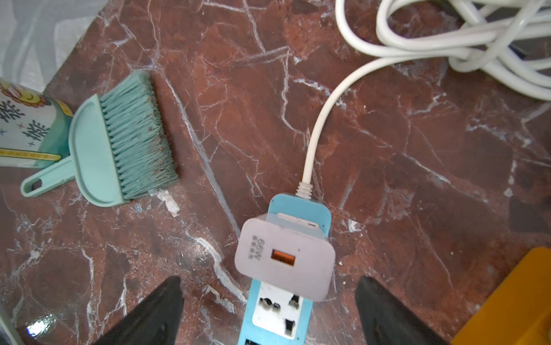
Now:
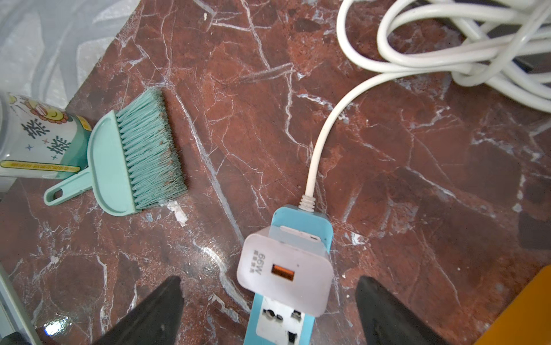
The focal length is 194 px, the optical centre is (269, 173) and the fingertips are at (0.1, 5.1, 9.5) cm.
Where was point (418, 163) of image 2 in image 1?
[415, 149]
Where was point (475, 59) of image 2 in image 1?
[473, 43]
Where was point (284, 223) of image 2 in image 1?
[282, 210]
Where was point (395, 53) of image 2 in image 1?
[394, 36]
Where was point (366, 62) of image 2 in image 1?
[364, 46]
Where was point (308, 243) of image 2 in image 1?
[307, 229]
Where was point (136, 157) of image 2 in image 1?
[123, 144]
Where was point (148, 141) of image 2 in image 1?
[135, 127]
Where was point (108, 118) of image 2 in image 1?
[91, 102]
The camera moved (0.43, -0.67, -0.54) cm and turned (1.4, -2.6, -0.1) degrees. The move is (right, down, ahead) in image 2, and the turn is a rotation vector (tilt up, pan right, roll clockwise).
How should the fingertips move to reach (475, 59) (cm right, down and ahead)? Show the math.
In image 1: (473, 43)
Lens distortion: small
Corrected for the turn = (473, 43) rotated by (-1.4, 2.6, 0.1) degrees = (489, 44)
Disparity in y = 44 − 59 = -15 px
Pixels from centre = 44 − 173 = -129 px
Depth = (focal length × move down − pixels from centre × move ahead) ÷ disparity = (194 × (-0.67) − (-129) × (-0.54)) ÷ (-15) = (-129.98 − 69.66) ÷ (-15) = -199.64 ÷ (-15) = 13.3 cm
Right of the camera ≈ 14.2 cm
Down from the camera ≈ -7.3 cm
From the fingertips = (right, down, depth) − fingertips = (14.2, -7.3, 13.3) − (0.1, 5.1, 9.5) = (14.1, -12.4, 3.8) cm
Would the fingertips close on that exact spot? no
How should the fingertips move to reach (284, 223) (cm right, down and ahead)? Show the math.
In image 1: (282, 210)
Lens distortion: small
Corrected for the turn = (282, 210) rotated by (-1.4, 2.6, 0.1) degrees = (291, 215)
Disparity in y = 215 − 223 = -8 px, too small to triangulate
Depth by eye ≈ 15.6 cm
Right of the camera ≈ 1.3 cm
Down from the camera ≈ 3.7 cm
From the fingertips = (right, down, depth) − fingertips = (1.3, 3.7, 15.6) − (0.1, 5.1, 9.5) = (1.2, -1.4, 6.1) cm
Would the fingertips close on that exact spot? no
